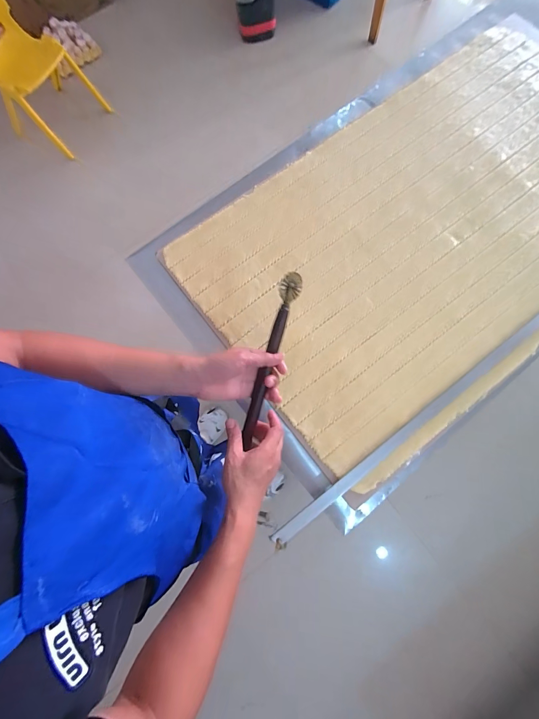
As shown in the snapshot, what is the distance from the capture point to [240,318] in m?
0.725

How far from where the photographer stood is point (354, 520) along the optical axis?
0.635 meters

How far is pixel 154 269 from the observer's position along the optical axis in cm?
81.2

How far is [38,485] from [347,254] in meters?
0.708

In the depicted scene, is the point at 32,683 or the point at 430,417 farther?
the point at 430,417

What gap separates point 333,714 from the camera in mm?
1379

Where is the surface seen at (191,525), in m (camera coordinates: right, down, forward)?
(-0.106, 0.226, 0.444)

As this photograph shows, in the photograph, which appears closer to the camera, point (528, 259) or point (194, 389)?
point (194, 389)

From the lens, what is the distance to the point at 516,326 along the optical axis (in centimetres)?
69.0

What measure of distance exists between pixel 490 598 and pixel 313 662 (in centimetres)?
88.3

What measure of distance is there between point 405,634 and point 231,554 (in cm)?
164.4

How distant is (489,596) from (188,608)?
5.398 ft

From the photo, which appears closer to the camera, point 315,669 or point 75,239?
point 315,669

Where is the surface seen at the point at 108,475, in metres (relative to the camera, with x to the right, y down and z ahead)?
(-0.146, 0.105, 0.295)

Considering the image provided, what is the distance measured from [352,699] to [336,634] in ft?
0.844

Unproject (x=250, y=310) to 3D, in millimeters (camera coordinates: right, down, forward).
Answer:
(-42, -108, 727)

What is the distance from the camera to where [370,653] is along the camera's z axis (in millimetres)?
1528

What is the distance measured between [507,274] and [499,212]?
0.519ft

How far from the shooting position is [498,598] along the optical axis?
1.403 m

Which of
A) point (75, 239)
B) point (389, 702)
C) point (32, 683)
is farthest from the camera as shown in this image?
point (75, 239)

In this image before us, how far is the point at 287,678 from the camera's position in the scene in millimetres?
1550

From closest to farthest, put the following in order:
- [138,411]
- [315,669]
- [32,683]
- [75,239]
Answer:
[32,683] → [138,411] → [315,669] → [75,239]

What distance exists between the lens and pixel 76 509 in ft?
0.794
